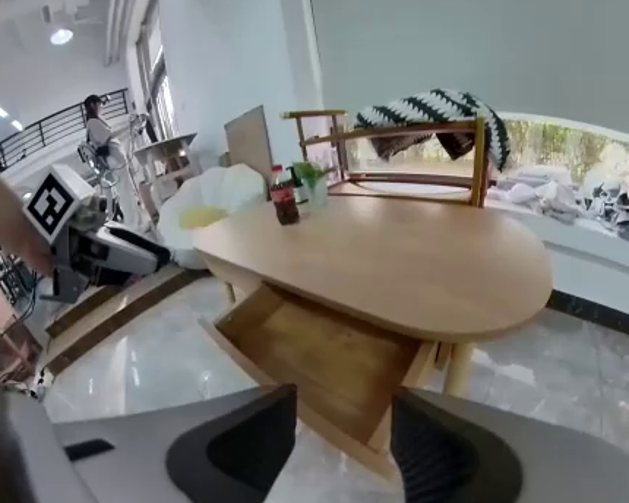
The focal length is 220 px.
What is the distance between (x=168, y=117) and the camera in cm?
368.2

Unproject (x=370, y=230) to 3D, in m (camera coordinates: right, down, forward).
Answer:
(0.127, -0.050, 0.496)

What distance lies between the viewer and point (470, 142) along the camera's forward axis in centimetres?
68.9

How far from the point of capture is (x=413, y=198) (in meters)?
0.678

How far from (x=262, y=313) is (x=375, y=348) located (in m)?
0.244

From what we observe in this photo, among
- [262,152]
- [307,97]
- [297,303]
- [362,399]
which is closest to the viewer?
[362,399]

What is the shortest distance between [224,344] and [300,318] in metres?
0.158

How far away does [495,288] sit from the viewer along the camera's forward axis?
0.795 ft

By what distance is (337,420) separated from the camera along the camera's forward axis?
24.9cm

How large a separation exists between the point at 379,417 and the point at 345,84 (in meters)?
1.495

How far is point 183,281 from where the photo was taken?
4.817 feet

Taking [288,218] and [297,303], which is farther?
[288,218]

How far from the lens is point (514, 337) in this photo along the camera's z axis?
1.925 feet

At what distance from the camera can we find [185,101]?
2.292m

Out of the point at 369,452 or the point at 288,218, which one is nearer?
the point at 369,452

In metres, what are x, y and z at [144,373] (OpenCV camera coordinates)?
(-0.797, 0.519, 0.802)

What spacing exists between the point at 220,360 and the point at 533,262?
3.343 feet

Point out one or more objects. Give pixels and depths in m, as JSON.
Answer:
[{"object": "wooden rack", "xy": [392, 146], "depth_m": 0.915}, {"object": "drawer", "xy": [312, 357], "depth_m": 0.348}]
